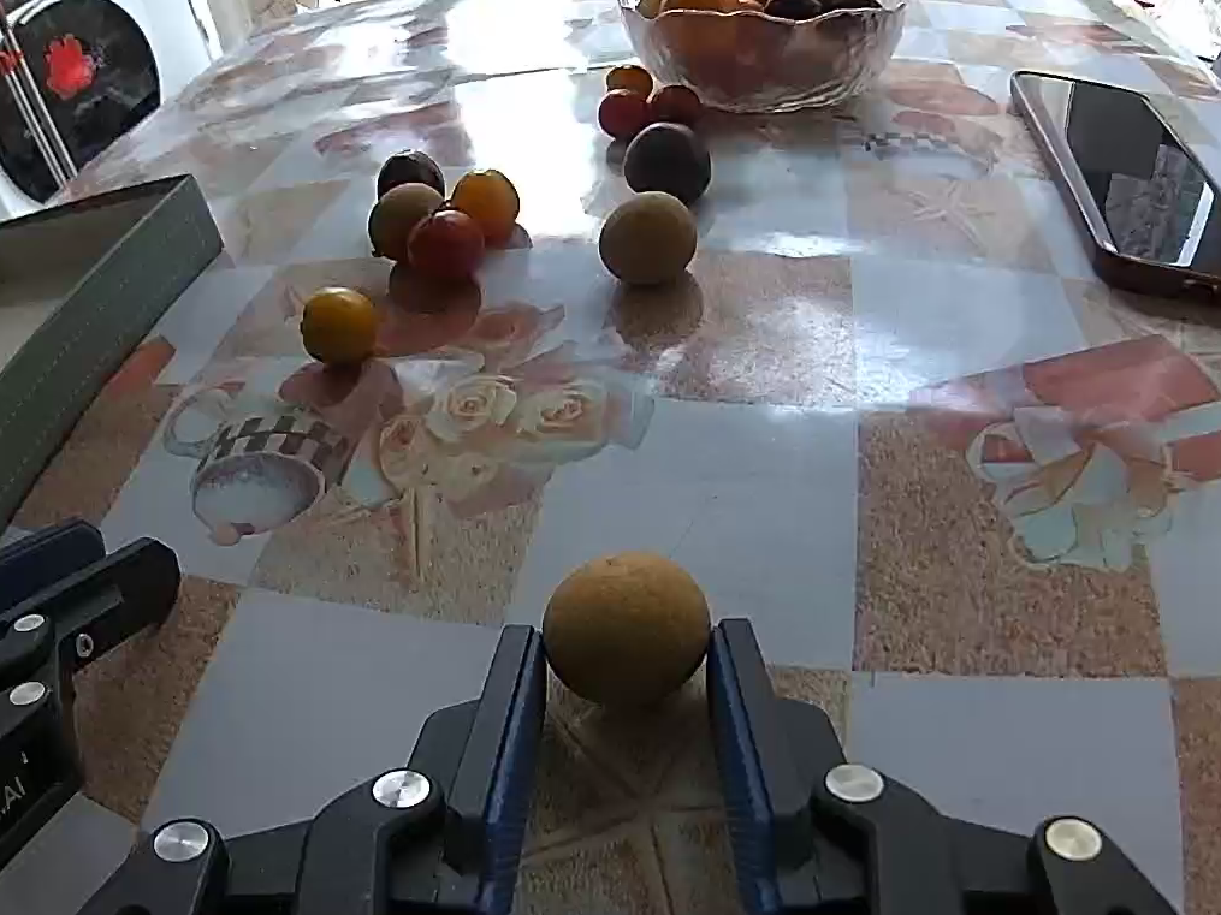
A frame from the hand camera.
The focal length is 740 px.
**Grasp planning: width of the tan round fruit at pixel (627,627)?**
1.0in

**Need depth of the tan round fruit at pixel (627,627) from the camera.**
4.4in

